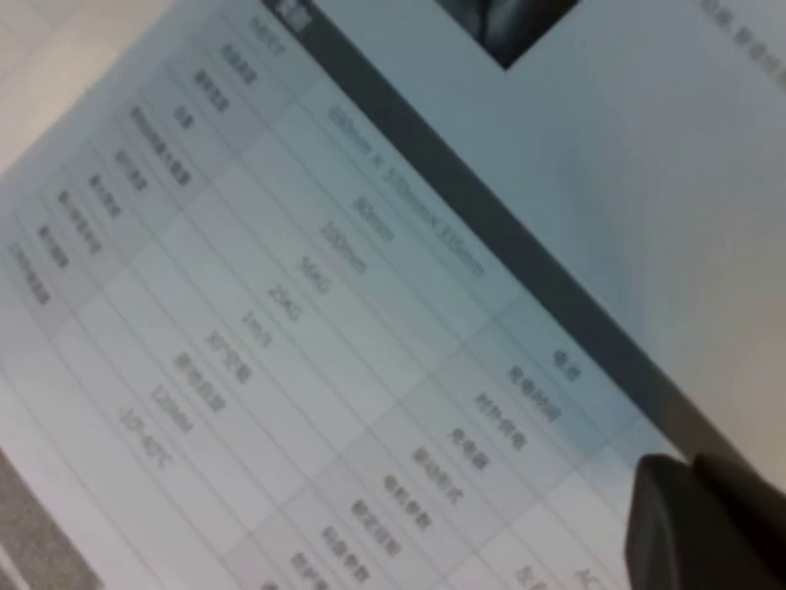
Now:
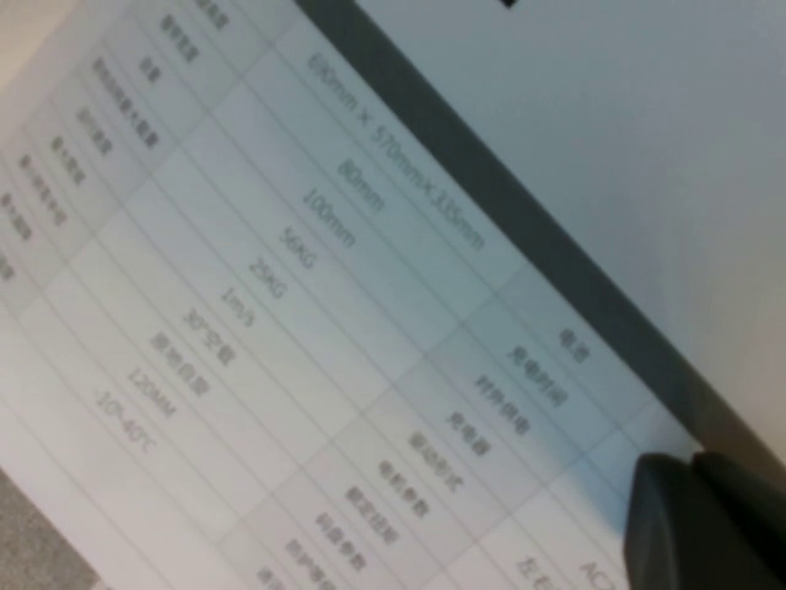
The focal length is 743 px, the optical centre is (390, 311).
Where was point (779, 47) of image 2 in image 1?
[749, 105]
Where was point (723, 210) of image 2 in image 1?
[698, 245]
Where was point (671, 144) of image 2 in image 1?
[653, 186]
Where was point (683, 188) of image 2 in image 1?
[663, 225]
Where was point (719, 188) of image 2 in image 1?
[694, 226]
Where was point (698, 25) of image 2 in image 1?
[678, 83]
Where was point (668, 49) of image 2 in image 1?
[652, 104]
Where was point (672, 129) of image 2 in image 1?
[654, 173]
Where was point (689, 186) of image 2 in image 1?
[668, 223]
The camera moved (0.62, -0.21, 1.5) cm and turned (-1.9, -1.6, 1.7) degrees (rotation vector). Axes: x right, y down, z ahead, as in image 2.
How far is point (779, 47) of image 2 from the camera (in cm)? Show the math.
Same point in image 1: (749, 105)
Lens distortion: small
Without the rotation = (749, 105) rotated by (1.9, 1.6, -1.7) degrees = (772, 64)
Disparity in y = 64 - 47 = 17 px
Pixels from centre = 64 - 311 = -247 px
Depth = (focal length × move down - pixels from centre × move ahead) / disparity = (743 × (-0.21) - (-247) × 1.5) / 17 = (-156.03 - (-370.5)) / 17 = 214.47 / 17 = 12.6 cm
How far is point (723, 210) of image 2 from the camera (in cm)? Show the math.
Same point in image 1: (698, 245)
Lens distortion: small
Without the rotation = (698, 245) rotated by (1.9, 1.6, -1.7) degrees = (721, 210)
Disparity in x = 721 - 723 = -2 px, too small to triangulate
Depth by eye ≈ 12.2 cm
